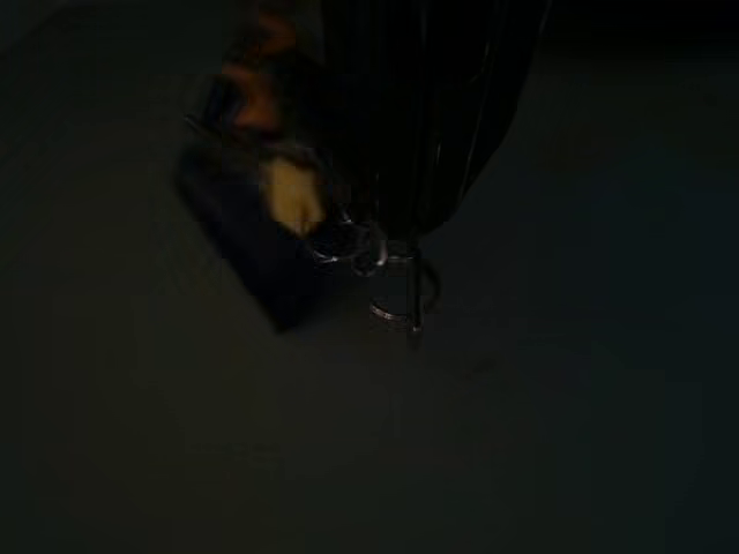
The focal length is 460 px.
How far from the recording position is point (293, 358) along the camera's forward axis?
148 millimetres

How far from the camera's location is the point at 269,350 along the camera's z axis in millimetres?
151

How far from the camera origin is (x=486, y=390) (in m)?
0.14

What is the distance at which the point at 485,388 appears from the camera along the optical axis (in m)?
0.14

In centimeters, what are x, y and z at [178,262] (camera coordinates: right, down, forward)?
(-7.5, -0.9, 18.0)

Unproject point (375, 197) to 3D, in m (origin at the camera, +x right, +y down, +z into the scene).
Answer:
(0.001, -0.017, 0.087)

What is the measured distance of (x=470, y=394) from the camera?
13.9 centimetres

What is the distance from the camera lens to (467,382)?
14.1 cm

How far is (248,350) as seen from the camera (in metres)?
0.15

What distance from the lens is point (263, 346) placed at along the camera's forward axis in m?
0.15

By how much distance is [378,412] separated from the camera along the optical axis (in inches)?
5.32
